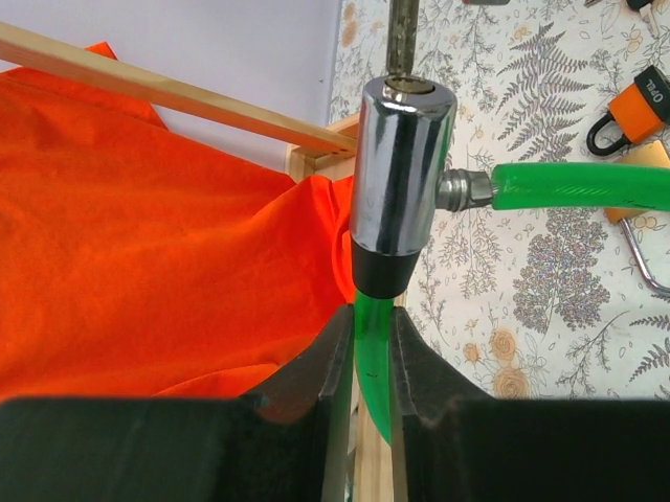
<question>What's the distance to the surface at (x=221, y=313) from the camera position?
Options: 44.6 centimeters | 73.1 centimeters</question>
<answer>44.6 centimeters</answer>
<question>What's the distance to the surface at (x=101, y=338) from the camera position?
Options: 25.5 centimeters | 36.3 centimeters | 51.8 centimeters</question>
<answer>36.3 centimeters</answer>
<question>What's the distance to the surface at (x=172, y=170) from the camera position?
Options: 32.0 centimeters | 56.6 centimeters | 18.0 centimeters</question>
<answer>56.6 centimeters</answer>
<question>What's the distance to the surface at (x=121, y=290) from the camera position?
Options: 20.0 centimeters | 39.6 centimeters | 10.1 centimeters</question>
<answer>39.6 centimeters</answer>
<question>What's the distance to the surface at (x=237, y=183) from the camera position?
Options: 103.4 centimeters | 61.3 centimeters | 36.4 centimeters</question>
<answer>61.3 centimeters</answer>
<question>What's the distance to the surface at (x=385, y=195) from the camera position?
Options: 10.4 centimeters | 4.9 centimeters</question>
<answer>10.4 centimeters</answer>
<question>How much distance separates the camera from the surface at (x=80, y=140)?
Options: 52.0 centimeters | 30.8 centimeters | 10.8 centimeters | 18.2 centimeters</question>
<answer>52.0 centimeters</answer>
